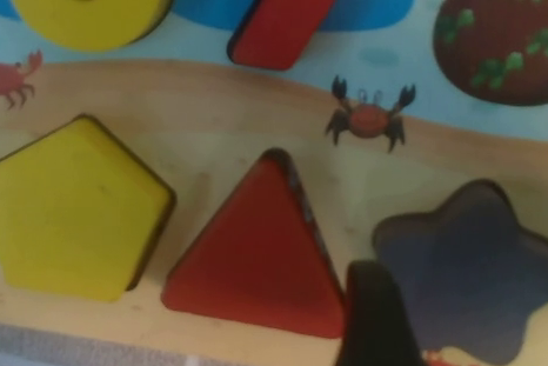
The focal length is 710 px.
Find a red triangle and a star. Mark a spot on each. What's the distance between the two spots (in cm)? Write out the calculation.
Red triangle: pixel (256, 268), depth: about 14.0 cm
Star: pixel (473, 272), depth: about 13.3 cm
Difference in the image plane: about 4.0 cm
Depth difference = 14.0 - 13.3 = 0.7 cm
Total distance = sqrt(difference in the image plane^2 + depth difference^2) = sqrt(4.0^2 + 0.7^2) = 4.1 cm
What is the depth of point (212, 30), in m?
0.134
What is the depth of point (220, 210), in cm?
14.2
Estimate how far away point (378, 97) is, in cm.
13.4
